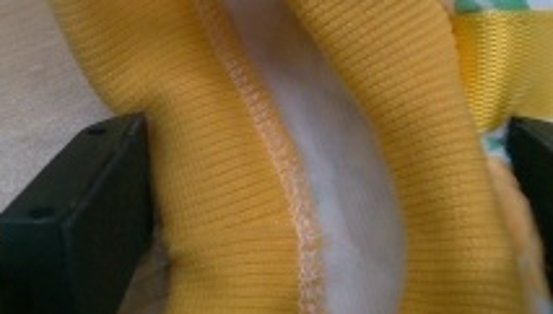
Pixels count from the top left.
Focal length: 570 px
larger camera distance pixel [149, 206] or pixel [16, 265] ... pixel [149, 206]
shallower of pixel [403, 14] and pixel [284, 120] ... pixel [403, 14]
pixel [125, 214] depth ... 8.0 cm
